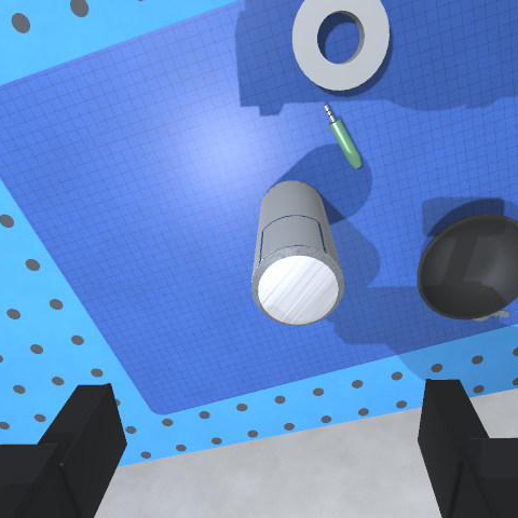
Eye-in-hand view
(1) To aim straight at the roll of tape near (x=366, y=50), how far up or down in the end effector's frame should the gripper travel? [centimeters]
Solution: up: 10.1
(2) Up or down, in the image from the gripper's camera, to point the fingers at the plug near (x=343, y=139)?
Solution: up
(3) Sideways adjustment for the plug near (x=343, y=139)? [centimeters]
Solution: right: 4.3
